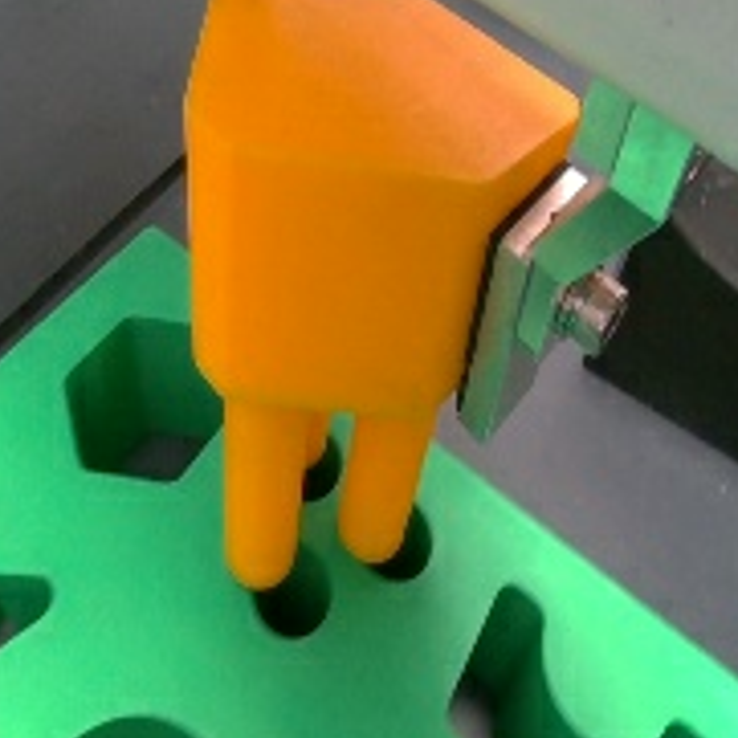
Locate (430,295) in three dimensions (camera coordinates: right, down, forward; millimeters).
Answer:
(10, -9, 111)

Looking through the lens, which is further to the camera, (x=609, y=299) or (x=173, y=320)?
(x=173, y=320)

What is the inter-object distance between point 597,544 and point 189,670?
0.16m

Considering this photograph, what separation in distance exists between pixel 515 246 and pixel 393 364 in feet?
0.09

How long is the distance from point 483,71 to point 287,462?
71mm

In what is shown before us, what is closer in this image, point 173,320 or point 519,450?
point 173,320

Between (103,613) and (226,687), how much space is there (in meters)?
0.04

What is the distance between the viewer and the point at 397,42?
0.392 ft

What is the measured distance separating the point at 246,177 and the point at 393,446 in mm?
69

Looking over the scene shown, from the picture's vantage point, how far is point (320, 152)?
97 millimetres

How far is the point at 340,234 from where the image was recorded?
0.10 m

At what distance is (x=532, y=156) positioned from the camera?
0.11m

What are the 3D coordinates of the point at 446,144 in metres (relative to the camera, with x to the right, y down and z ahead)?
(0.012, -0.027, 0.103)

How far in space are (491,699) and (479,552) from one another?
0.05 m

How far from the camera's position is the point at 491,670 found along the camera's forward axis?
0.20 metres

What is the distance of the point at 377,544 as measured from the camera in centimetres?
16.7

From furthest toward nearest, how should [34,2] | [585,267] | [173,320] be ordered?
[34,2], [173,320], [585,267]

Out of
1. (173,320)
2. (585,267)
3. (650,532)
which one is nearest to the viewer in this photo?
(585,267)

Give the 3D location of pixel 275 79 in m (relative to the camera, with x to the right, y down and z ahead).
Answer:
(-0.016, -0.036, 0.106)

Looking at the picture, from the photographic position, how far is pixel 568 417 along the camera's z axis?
0.28 m

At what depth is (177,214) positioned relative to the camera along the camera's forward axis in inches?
12.38

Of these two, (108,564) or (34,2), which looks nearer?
(108,564)

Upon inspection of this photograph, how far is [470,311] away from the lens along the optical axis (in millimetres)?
117
